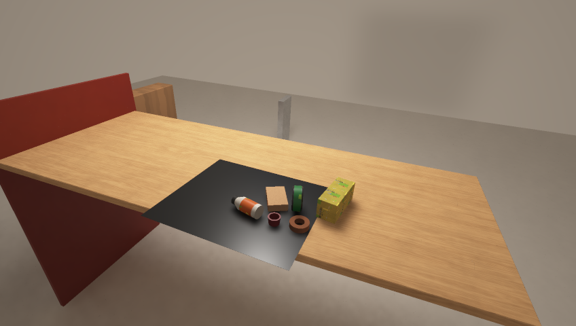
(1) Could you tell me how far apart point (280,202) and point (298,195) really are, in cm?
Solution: 7.8 centimetres
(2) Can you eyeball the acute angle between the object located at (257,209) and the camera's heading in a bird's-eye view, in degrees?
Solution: 56°
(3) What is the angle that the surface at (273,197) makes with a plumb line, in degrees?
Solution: 90°
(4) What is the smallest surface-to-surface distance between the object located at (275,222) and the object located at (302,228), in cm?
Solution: 2.8 centimetres
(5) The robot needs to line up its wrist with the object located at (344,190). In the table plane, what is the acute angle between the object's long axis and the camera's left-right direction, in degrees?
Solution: 59°
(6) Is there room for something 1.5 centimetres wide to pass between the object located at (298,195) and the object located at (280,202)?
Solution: no
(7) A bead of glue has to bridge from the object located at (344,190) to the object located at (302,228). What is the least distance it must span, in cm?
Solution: 4.5 centimetres
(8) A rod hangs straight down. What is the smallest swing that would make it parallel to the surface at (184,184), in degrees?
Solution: 89°
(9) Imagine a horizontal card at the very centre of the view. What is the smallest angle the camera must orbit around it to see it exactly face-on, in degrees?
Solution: 62°
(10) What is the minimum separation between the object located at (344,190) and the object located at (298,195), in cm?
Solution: 4.7 centimetres
